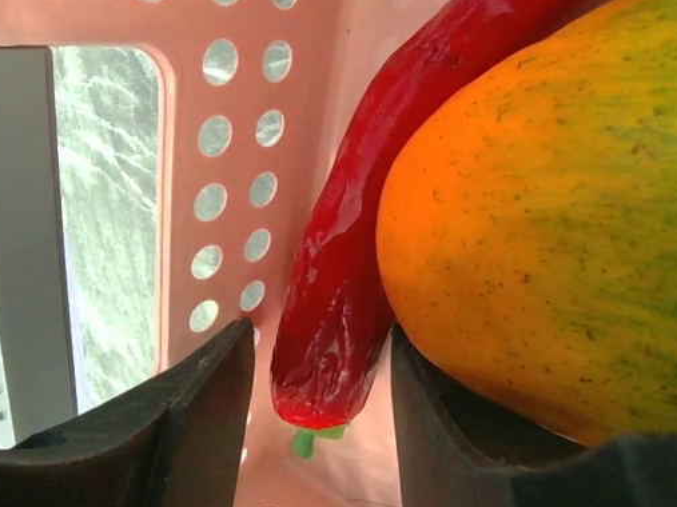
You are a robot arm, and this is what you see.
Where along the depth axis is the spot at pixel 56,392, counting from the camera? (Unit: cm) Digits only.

11.8

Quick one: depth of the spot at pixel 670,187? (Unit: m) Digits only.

0.074

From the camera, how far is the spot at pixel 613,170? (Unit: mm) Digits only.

78

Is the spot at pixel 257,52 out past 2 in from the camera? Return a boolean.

True

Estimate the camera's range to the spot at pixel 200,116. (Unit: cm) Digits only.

11.4

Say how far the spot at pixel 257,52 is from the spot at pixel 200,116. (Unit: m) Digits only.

0.018

